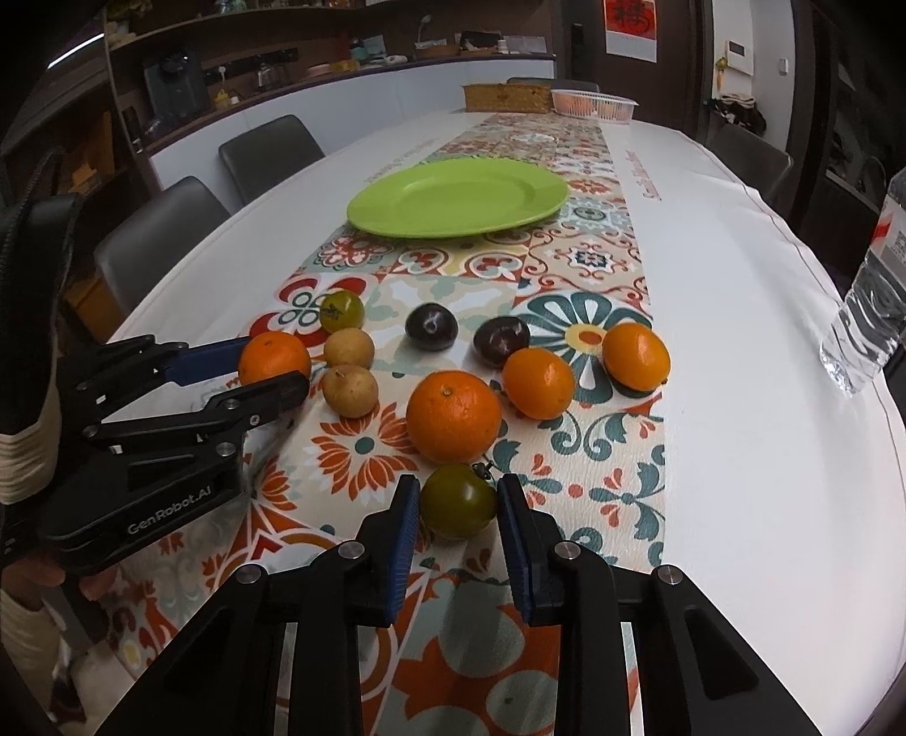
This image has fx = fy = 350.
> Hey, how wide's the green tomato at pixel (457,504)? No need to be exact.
26 mm
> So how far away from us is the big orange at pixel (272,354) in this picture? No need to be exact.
152 mm
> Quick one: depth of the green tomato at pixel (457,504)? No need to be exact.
110 mm
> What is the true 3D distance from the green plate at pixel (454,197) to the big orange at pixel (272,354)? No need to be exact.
262 mm
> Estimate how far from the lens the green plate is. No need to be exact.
321 mm
